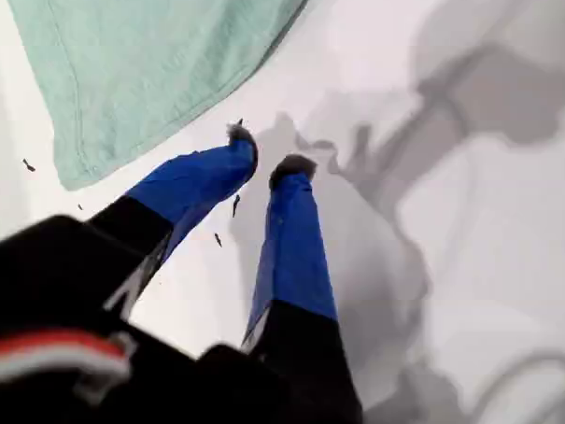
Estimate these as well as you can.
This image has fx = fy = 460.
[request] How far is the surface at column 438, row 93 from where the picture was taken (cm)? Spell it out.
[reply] twelve centimetres
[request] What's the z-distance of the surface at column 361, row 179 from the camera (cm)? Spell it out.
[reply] fourteen centimetres
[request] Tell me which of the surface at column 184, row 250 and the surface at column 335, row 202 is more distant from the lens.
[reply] the surface at column 184, row 250
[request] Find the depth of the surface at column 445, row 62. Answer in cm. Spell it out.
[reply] eleven centimetres
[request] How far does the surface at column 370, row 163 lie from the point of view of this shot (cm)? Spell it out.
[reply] thirteen centimetres
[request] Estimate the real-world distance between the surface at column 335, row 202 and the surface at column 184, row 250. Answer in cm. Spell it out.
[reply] eight centimetres
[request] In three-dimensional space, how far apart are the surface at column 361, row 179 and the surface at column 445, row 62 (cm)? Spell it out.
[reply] four centimetres
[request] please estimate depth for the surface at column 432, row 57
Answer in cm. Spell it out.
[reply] twelve centimetres
